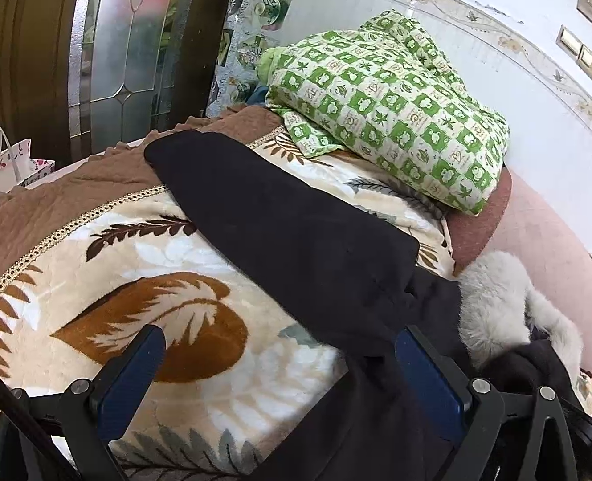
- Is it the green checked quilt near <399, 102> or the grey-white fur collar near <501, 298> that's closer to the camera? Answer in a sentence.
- Between the green checked quilt near <399, 102> and the grey-white fur collar near <501, 298>, the one that comes first in depth is the grey-white fur collar.
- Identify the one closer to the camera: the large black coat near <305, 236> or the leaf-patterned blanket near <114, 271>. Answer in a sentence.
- Between the large black coat near <305, 236> and the leaf-patterned blanket near <114, 271>, the lens is nearest to the leaf-patterned blanket.
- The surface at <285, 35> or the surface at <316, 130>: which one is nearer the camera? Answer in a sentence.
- Looking at the surface at <285, 35> and the surface at <316, 130>, the camera sits closer to the surface at <316, 130>.
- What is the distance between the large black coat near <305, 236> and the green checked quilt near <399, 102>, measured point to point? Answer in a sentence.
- Measured point to point, the large black coat near <305, 236> and the green checked quilt near <399, 102> are 0.309m apart.
